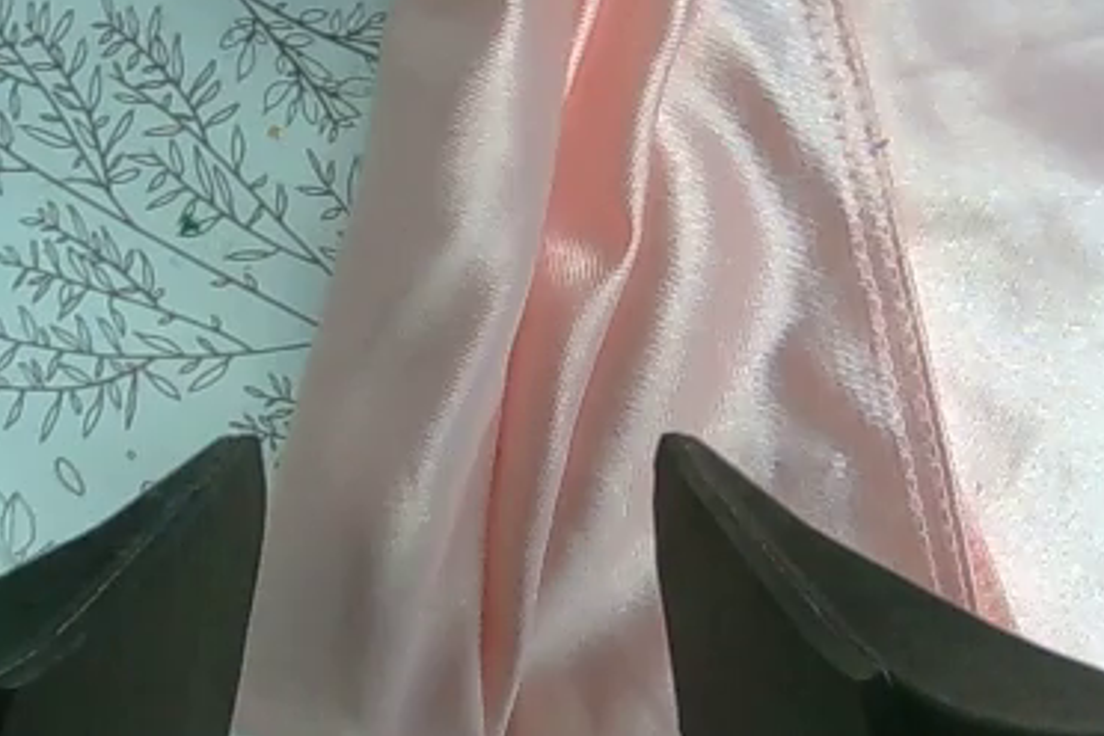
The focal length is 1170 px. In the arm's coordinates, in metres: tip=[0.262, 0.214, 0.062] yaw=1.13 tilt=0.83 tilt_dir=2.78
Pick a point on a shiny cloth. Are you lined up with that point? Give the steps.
Shiny cloth: pixel (912, 126)
Spot straight below the gripper: (474, 434)
Error right in the image ~ 0.069 m
Error up in the image ~ 0.048 m
Image right, in the arm's axes = (cos(yaw), sin(yaw)) = (cos(1.13), sin(1.13)) = (0.427, 0.904)
Image up, in the arm's axes = (-sin(yaw), cos(yaw)) = (-0.904, 0.427)
Move = error right * image right + error up * image up = 0.069 * (0.427, 0.904) + 0.048 * (-0.904, 0.427) = (-0.014, 0.083) m
Target = tip + move = (0.262, 0.214) + (-0.014, 0.083) = (0.248, 0.297) m
Distance to move = sqrt((-0.014)**2 + 0.083**2) = 0.084 m
Lined up (within 0.02 m)? 0.084 >= 0.02, so no
